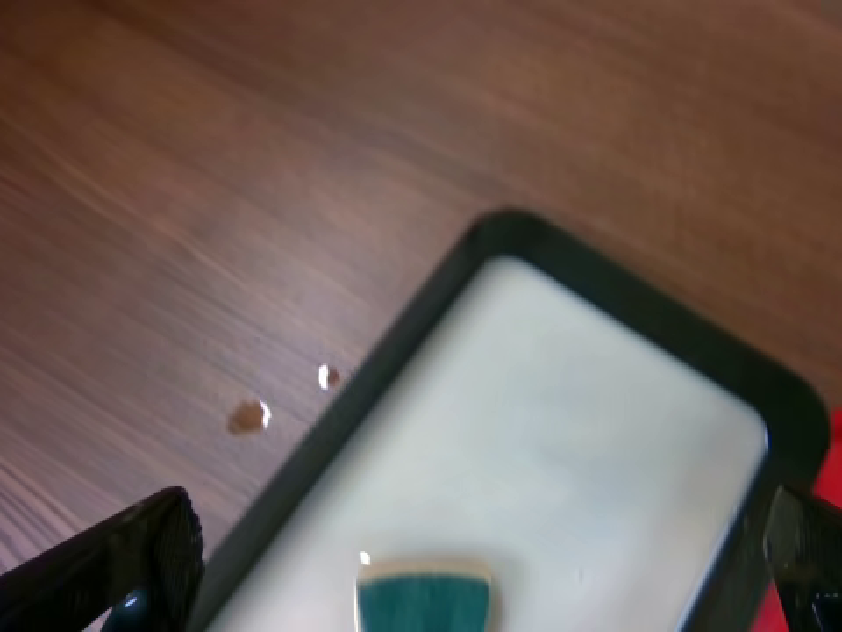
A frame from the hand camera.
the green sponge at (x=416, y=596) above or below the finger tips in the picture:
below
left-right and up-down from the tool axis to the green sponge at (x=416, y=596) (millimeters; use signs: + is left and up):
(29, -144)
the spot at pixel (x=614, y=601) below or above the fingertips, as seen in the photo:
below
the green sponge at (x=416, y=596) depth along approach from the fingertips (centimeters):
10
